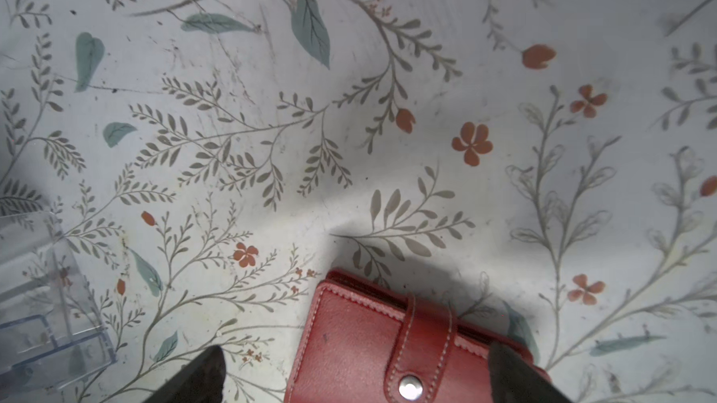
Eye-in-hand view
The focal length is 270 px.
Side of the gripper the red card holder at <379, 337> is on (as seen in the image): right
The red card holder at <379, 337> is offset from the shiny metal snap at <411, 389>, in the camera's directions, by 1.3 cm left, 1.7 cm up and 0.7 cm forward.
